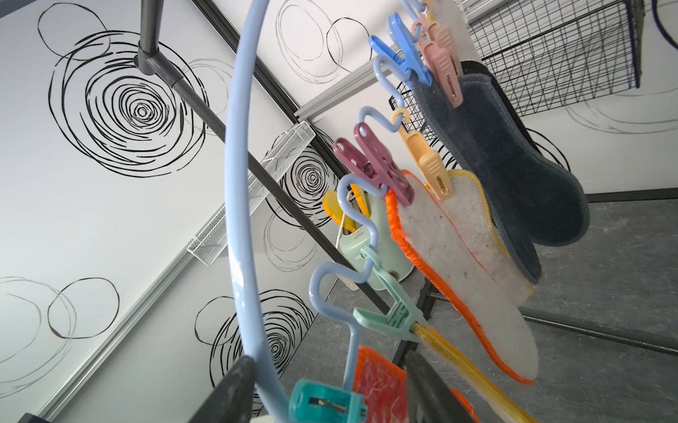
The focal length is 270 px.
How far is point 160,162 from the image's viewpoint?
0.66 metres

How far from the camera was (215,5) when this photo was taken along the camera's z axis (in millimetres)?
716

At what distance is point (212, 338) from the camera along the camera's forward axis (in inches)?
28.25

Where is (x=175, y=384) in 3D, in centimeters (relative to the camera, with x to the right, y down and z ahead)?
(-40.0, 39.5, 66.8)

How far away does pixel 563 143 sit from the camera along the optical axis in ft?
1.74

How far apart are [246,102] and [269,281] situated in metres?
0.77

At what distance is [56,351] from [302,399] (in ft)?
2.46

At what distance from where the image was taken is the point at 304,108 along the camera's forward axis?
2.666ft

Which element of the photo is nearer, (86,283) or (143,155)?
(86,283)

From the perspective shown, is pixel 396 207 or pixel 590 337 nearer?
pixel 396 207

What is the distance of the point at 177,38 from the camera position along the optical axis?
2.255ft

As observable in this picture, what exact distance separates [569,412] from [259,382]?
0.46 metres

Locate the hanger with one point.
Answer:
(234,172)

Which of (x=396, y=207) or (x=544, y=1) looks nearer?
(x=396, y=207)

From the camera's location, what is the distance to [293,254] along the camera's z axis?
34.00 inches

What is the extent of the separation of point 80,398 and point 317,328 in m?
0.53

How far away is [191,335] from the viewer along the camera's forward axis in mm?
689

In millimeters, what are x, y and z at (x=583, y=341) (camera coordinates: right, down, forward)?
(345, 171, 400)
